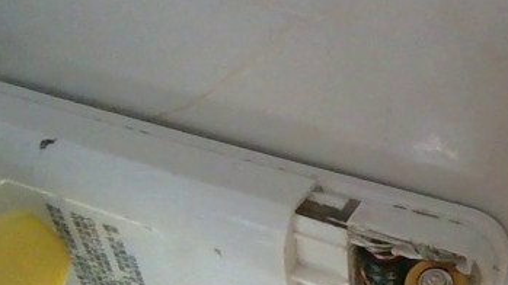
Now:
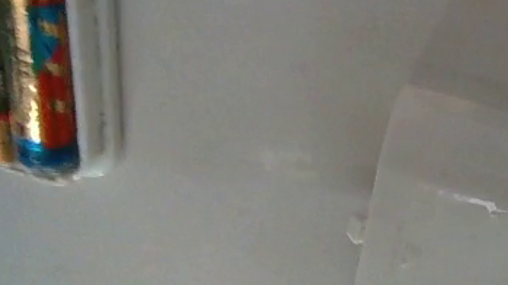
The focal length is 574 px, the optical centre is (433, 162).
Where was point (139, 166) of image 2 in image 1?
out of view
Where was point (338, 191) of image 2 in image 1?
out of view
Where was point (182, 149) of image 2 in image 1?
out of view
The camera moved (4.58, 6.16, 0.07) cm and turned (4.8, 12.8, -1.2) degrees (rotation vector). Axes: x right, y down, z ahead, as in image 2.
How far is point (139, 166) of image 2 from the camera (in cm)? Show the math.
Match in image 1: out of view, so can't triangulate
Estimated depth ≈ 12.2 cm
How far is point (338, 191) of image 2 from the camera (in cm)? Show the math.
Match in image 1: out of view, so can't triangulate
Estimated depth ≈ 11.5 cm
